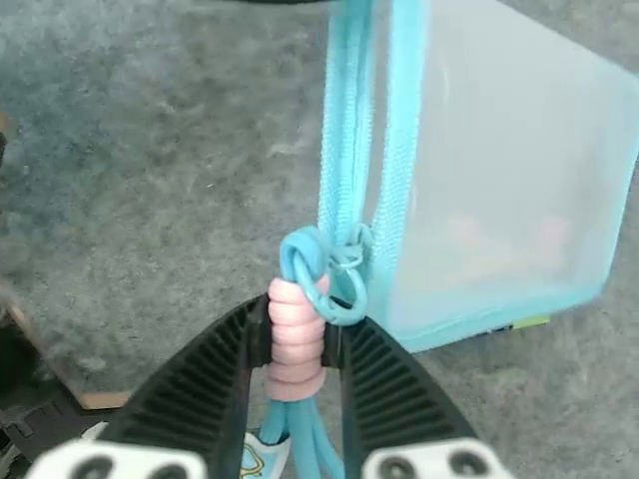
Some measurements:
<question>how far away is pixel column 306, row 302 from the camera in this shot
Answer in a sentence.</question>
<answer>It's roughly 12.7 cm from the lens.</answer>
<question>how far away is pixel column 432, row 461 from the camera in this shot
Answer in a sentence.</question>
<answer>It's roughly 7.6 cm from the lens.</answer>
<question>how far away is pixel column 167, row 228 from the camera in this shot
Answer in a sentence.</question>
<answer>It's roughly 24.2 cm from the lens.</answer>
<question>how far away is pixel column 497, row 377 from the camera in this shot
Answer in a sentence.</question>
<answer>It's roughly 28.1 cm from the lens.</answer>
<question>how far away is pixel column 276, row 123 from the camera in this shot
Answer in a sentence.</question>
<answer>It's roughly 24.2 cm from the lens.</answer>
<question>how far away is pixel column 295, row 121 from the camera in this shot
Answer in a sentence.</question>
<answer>It's roughly 24.4 cm from the lens.</answer>
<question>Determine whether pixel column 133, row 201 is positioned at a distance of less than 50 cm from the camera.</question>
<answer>Yes.</answer>
